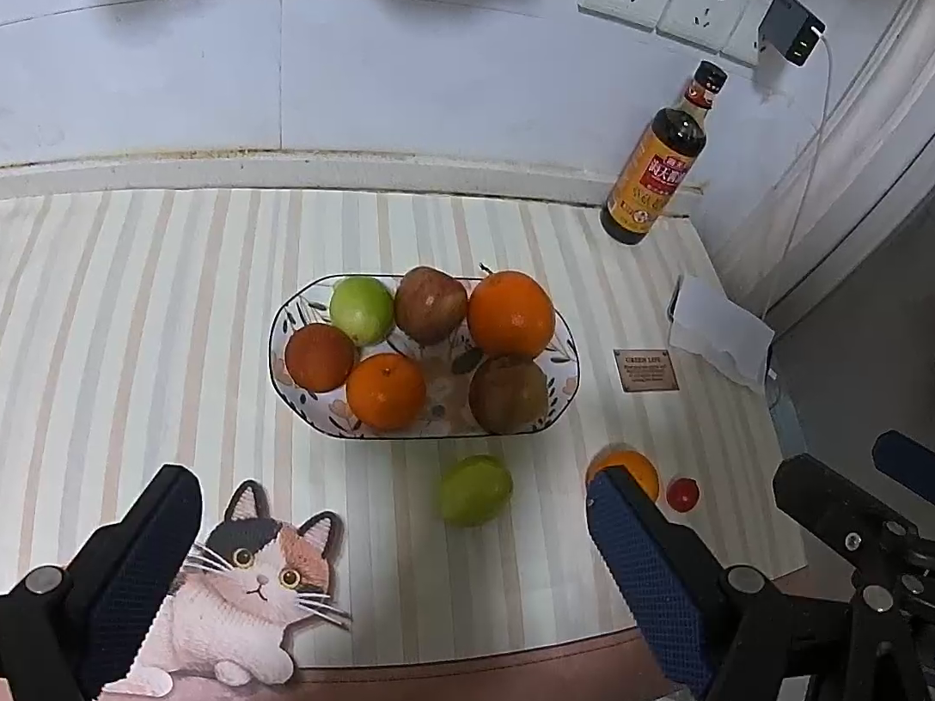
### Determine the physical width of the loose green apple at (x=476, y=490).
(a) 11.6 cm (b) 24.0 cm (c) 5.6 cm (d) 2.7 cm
c

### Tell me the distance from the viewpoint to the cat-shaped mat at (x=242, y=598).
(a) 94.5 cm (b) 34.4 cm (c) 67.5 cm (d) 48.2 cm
b

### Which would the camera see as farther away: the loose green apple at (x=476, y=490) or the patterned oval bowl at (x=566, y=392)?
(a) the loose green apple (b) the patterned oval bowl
b

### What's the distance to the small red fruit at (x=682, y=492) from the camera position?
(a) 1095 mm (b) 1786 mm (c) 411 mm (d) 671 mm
c

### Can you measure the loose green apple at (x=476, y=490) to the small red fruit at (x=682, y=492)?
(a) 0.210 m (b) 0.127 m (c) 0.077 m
a

